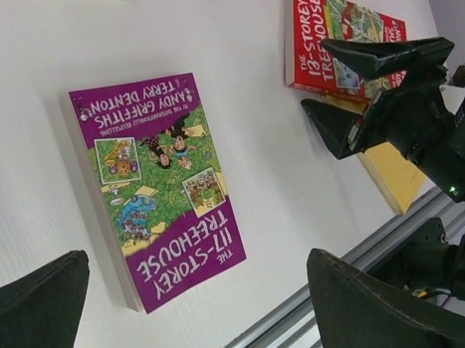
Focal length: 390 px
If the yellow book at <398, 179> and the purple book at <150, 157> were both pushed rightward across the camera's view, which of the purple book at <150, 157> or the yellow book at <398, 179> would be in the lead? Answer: the yellow book
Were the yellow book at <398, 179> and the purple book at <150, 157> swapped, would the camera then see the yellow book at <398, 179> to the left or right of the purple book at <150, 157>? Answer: left
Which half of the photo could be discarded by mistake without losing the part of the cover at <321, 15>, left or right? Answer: left
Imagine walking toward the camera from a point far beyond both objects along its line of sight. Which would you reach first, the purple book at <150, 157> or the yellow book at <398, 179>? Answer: the yellow book
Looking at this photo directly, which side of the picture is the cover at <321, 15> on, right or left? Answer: right
